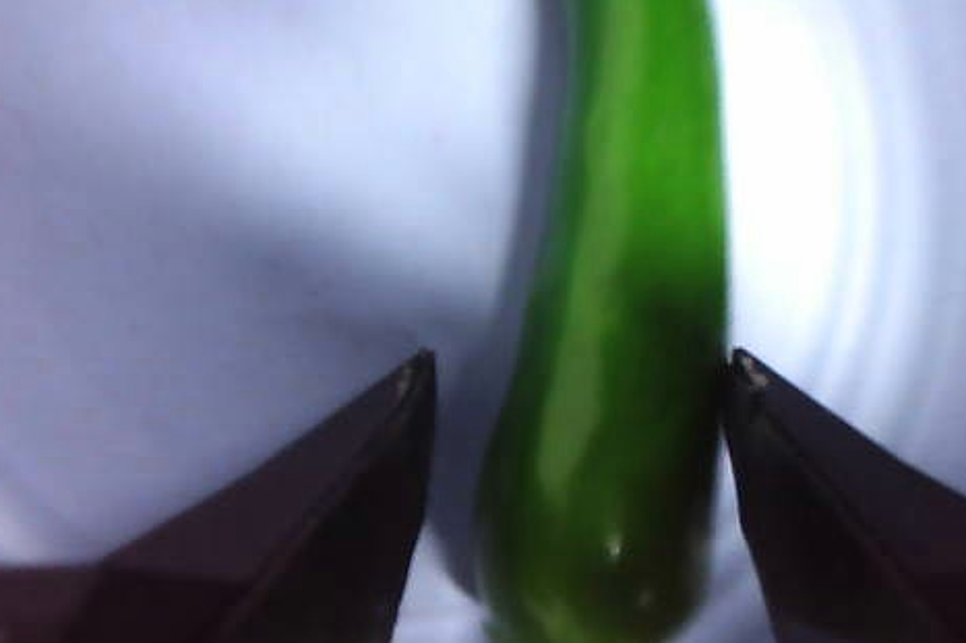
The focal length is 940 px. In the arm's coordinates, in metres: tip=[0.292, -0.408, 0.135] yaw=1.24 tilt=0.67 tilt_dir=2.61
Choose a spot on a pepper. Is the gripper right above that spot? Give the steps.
Pepper: pixel (619, 296)
Where the gripper would land: (575, 387)
Offset right in the picture ~ 0.008 m
Offset up in the picture ~ 0.014 m
Picture right, in the arm's axes = (cos(yaw), sin(yaw)) = (cos(1.24), sin(1.24)) = (0.325, 0.946)
Picture up, in the arm's axes = (-sin(yaw), cos(yaw)) = (-0.946, 0.325)
Move = offset right * picture right + offset up * picture up = 0.008 * (0.325, 0.946) + 0.014 * (-0.946, 0.325) = (-0.011, 0.012) m
Target = tip + move = (0.292, -0.408) + (-0.011, 0.012) = (0.281, -0.396) m
Length of the move = sqrt((-0.011)**2 + 0.012**2) = 0.016 m
Lined up (within 0.02 m)? 0.016 < 0.02, so yes
